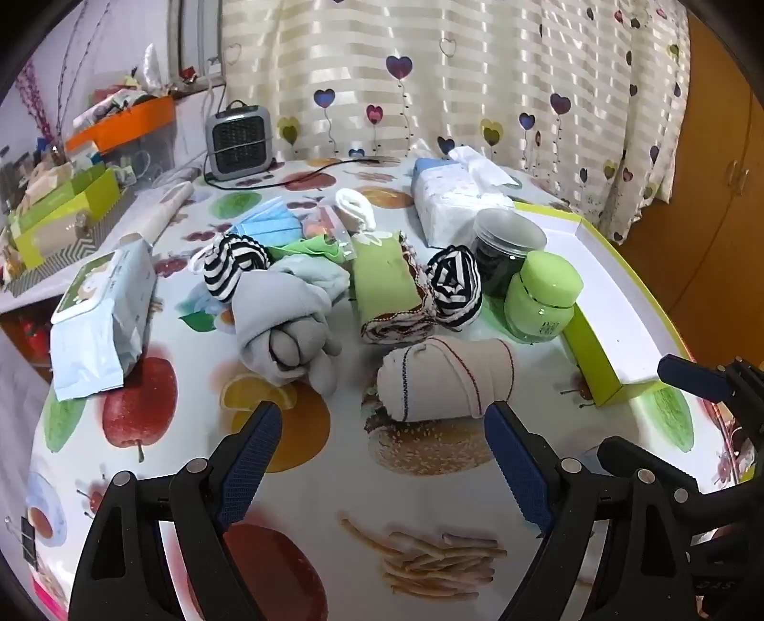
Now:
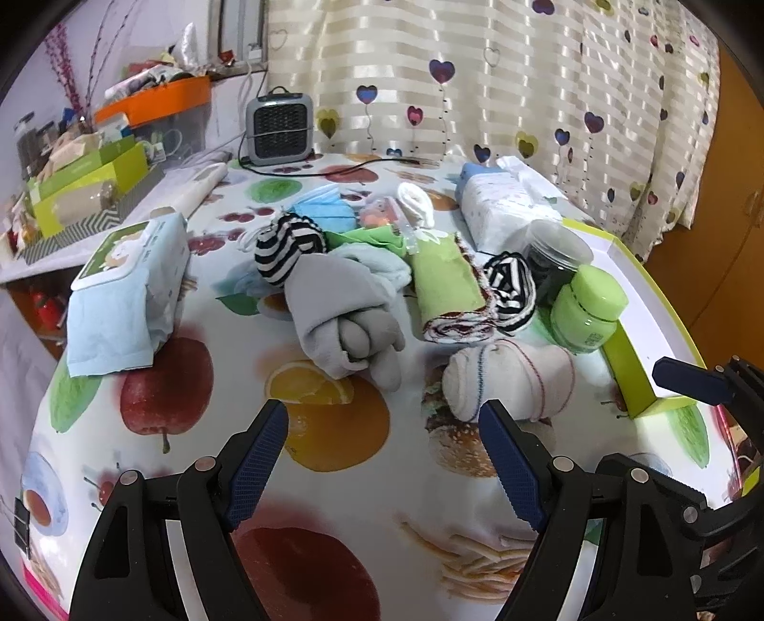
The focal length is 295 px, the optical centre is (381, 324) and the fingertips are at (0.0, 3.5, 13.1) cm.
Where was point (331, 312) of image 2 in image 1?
[264, 325]
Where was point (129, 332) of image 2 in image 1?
[103, 357]
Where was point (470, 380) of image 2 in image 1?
[396, 381]
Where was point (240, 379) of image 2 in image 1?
[199, 392]
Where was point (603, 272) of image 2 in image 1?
[557, 256]
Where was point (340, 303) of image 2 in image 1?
[271, 315]
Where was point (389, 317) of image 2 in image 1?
[315, 326]
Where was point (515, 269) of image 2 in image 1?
[459, 262]
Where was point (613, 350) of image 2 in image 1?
[574, 337]
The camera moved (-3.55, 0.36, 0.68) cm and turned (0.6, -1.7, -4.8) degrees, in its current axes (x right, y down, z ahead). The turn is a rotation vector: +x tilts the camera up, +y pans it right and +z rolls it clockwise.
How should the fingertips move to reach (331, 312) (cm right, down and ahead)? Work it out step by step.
Same point in image 1: (264, 325)
Lens distortion: too large to triangulate
Estimated depth ≈ 15.1 cm
Right of the camera = (x - centre x) * depth / focal length = (331 - 381) * 15.1 / 295 = -2.6 cm
Down from the camera = (y - centre y) * depth / focal length = (312 - 324) * 15.1 / 295 = -0.6 cm
Offset = (right, down, depth) - fingertips = (-2.6, -0.6, 15.1) - (0.0, 3.5, 13.1) = (-2.6, -4.1, 2.0) cm
Between the fingers? no
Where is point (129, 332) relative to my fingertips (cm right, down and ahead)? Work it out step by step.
Same point in image 1: (103, 357)
Lens distortion: too large to triangulate
Estimated depth ≈ 13.3 cm
Right of the camera ≈ -15.7 cm
Down from the camera ≈ 0.5 cm
Offset = (right, down, depth) - fingertips = (-15.7, 0.5, 13.3) - (0.0, 3.5, 13.1) = (-15.7, -3.0, 0.2) cm
Between the fingers? no
